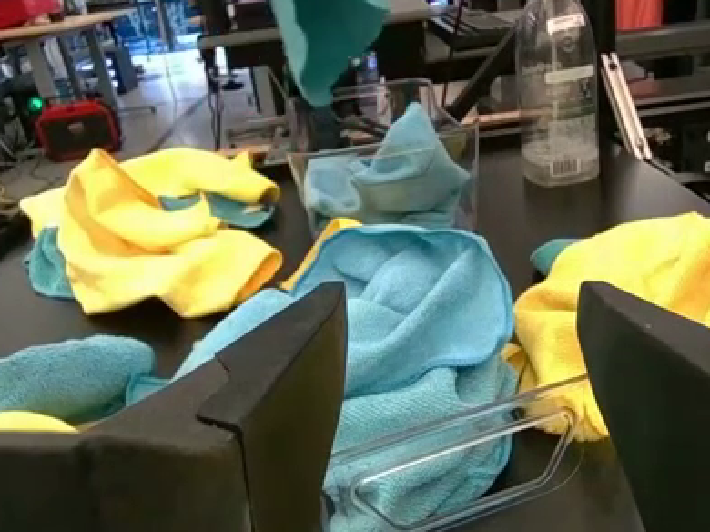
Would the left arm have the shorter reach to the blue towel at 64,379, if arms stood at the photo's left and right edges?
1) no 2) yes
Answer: 2
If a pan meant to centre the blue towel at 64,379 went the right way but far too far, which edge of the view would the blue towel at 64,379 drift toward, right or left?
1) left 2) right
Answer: 2
